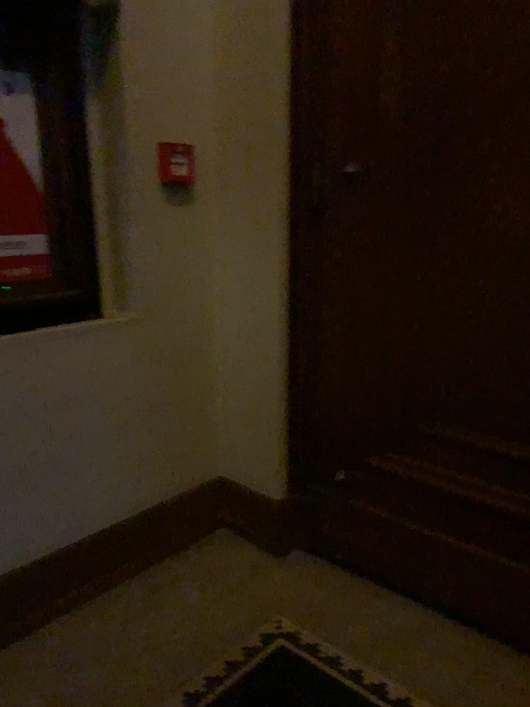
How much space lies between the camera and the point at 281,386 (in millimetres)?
2213

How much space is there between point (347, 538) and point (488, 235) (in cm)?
121

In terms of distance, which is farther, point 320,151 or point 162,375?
point 162,375

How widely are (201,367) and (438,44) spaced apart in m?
1.38

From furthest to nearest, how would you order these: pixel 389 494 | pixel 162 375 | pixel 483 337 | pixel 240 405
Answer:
1. pixel 240 405
2. pixel 162 375
3. pixel 389 494
4. pixel 483 337

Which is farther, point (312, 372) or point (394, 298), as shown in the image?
point (312, 372)

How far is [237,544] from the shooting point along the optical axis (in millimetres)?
2359

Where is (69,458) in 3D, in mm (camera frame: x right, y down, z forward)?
(-647, 374, 1939)

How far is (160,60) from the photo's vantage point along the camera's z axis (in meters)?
1.97

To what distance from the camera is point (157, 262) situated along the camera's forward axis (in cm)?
208

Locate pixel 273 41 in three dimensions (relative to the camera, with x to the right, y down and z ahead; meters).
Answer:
(0.03, -1.03, 1.97)

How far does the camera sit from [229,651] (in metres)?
1.80

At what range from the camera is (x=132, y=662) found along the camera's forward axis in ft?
5.77

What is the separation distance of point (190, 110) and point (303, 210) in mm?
544

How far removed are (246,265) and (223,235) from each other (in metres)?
0.16

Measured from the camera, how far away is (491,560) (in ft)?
5.90

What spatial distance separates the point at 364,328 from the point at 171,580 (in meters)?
1.15

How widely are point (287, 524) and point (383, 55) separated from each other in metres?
1.69

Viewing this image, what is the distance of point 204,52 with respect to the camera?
6.90 feet

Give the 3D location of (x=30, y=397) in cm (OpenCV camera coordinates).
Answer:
(-72, 16, 180)

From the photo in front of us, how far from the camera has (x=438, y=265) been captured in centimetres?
178

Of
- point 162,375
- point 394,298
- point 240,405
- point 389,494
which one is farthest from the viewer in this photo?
point 240,405

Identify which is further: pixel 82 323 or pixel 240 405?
pixel 240 405
